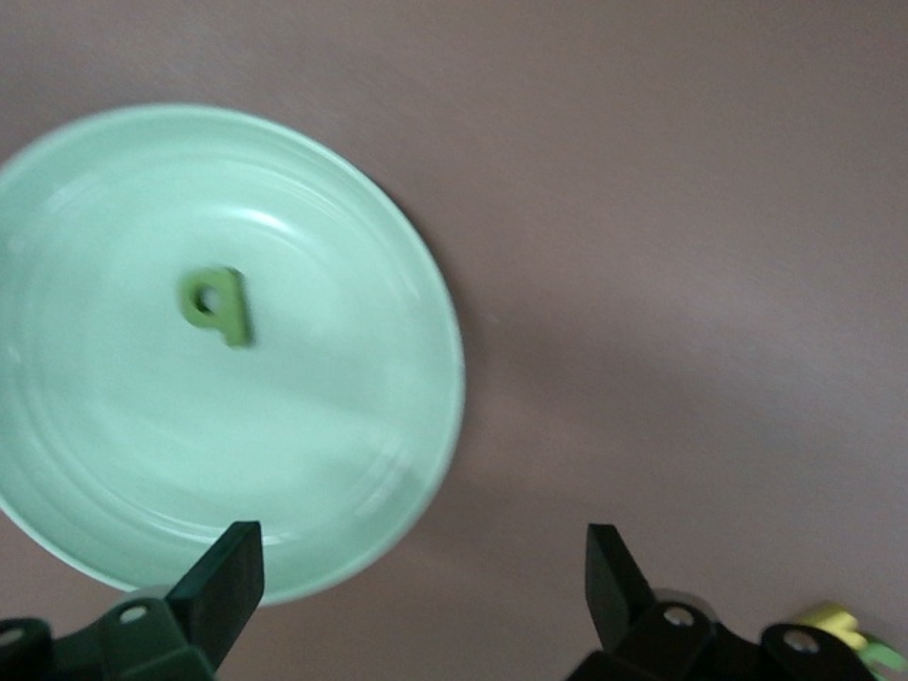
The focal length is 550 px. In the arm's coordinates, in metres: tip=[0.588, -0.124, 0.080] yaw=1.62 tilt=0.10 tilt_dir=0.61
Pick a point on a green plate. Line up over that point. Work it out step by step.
Green plate: pixel (152, 432)
Spot straight below the gripper: (424, 472)
Offset right in the image ≈ -0.117 m
Offset up in the image ≈ 0.015 m
Image right, in the arm's axes = (cos(yaw), sin(yaw)) = (cos(1.62), sin(1.62)) = (-0.049, 0.999)
Image up, in the arm's axes = (-sin(yaw), cos(yaw)) = (-0.999, -0.049)
Move = offset right * image right + offset up * image up = -0.117 * (-0.049, 0.999) + 0.015 * (-0.999, -0.049) = (-0.009, -0.118) m
Target = tip + move = (0.588, -0.124) + (-0.009, -0.118) = (0.579, -0.242) m
Distance to move = sqrt((-0.009)^2 + (-0.118)^2) = 0.118 m
Lined up before moving (within 0.02 m)? 0.118 >= 0.02, so no
